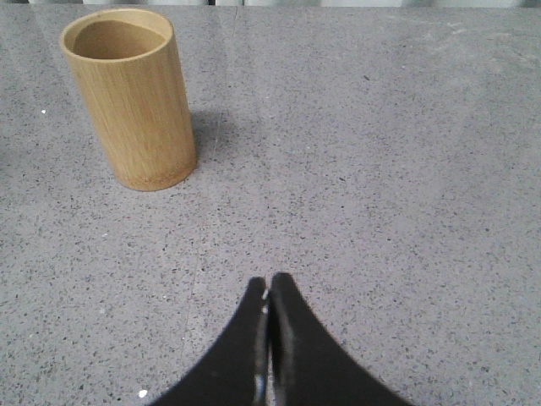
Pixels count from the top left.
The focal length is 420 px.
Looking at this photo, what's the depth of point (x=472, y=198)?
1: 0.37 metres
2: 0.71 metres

1: 0.37 metres

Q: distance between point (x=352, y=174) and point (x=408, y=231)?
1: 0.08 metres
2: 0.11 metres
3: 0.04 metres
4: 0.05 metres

1: 0.08 metres

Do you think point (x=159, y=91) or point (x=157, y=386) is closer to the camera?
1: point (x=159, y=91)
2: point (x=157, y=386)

2: point (x=157, y=386)

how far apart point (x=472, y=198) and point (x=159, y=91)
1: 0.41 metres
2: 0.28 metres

2: 0.28 metres

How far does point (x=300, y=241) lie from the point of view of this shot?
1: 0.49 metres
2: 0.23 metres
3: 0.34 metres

3: 0.34 metres

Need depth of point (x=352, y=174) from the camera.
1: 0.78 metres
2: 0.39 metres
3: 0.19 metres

2: 0.39 metres

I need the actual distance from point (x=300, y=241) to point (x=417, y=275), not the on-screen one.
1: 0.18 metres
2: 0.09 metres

2: 0.09 metres

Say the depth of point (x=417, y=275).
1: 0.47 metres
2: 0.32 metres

2: 0.32 metres

